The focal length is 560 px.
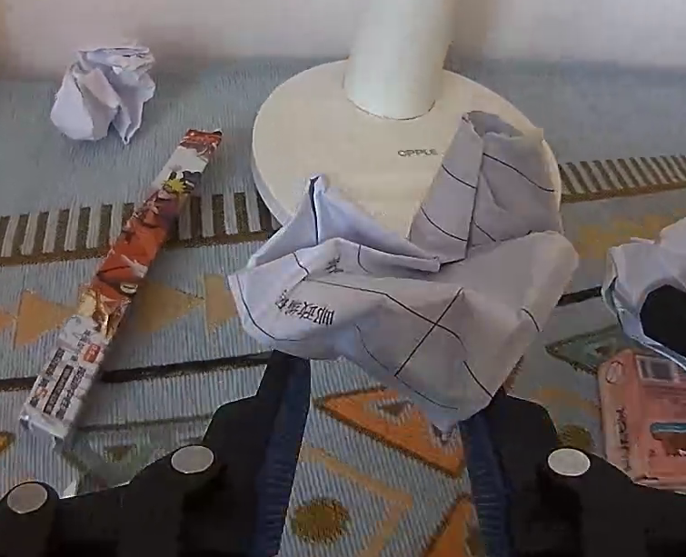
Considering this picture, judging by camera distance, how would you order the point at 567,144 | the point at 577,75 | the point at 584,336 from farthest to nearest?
the point at 577,75
the point at 567,144
the point at 584,336

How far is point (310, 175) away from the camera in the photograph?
24.6 cm

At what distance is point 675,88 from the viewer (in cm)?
38.1

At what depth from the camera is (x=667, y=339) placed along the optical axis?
0.152 metres

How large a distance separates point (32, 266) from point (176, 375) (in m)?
0.085

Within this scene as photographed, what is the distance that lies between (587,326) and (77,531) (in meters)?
0.223

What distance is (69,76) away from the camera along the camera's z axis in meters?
0.230

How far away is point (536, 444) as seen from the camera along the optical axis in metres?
0.083

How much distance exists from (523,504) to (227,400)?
14.1 cm

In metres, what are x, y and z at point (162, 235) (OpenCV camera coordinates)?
(-0.072, -0.016, 0.214)

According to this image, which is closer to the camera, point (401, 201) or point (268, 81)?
point (401, 201)

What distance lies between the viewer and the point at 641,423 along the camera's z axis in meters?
0.184

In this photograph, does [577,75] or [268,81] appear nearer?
[268,81]

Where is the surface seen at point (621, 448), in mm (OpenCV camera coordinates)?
(104, 68, 187)

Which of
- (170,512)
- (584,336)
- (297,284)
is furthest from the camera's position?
(584,336)

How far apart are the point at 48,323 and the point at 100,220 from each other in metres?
0.056

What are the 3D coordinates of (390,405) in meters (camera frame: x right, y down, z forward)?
(0.017, 0.047, 0.202)

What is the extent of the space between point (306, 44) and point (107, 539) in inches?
12.09

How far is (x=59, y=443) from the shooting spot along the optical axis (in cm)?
17.5

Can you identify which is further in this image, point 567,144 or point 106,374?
point 567,144

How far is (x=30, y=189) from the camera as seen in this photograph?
0.239m

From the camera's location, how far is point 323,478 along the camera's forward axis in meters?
0.183

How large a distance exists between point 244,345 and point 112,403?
0.055 m
